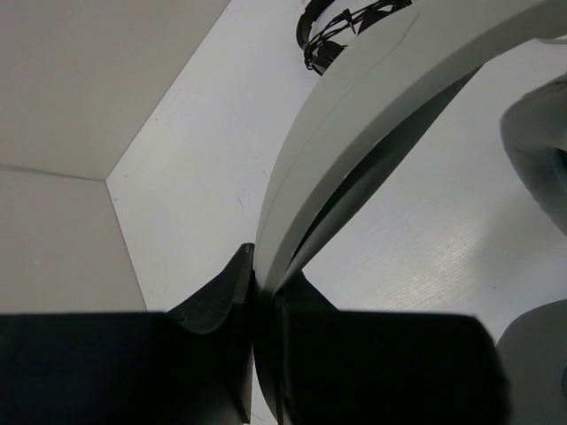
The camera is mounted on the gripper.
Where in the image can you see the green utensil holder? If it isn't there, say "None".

None

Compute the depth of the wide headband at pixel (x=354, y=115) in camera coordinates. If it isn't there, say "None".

~7.7 centimetres

